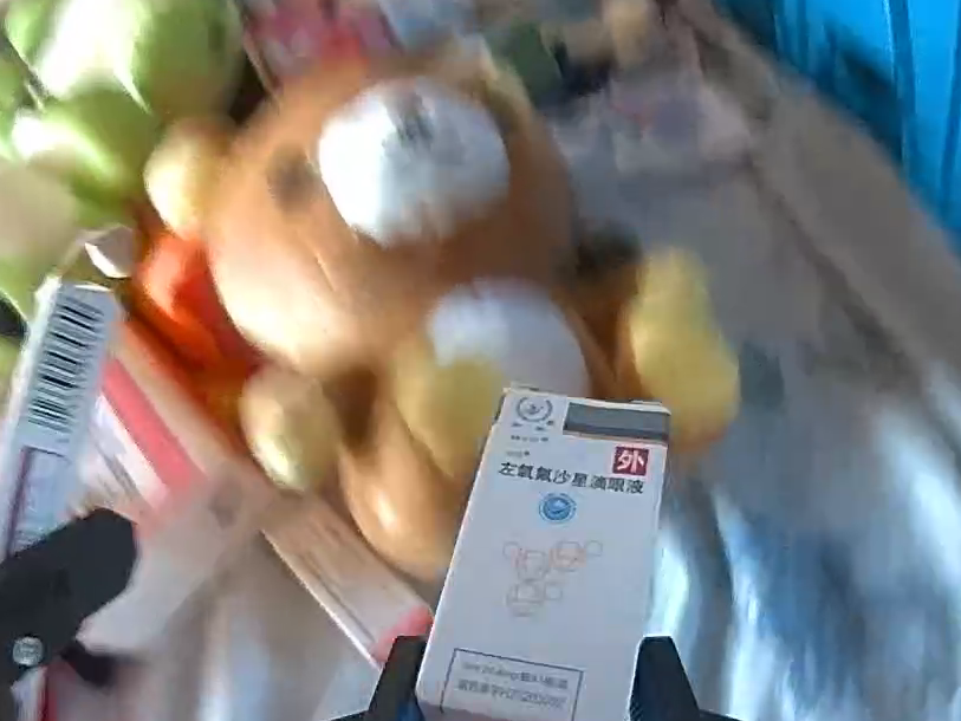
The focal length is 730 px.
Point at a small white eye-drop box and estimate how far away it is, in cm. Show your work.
Position in the image: (550, 559)
Endpoints: (454, 554), (650, 598)
Apparent size = √((650 − 454)² + (598 − 554)²) = 201 px
True size ≈ 3.1 cm
Distance from the camera = focal length × true size / apparent size = 730 × 3.1 / 201 = 11.3 cm
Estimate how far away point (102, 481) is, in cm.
21.3
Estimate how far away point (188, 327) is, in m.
0.245
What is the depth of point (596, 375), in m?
0.171
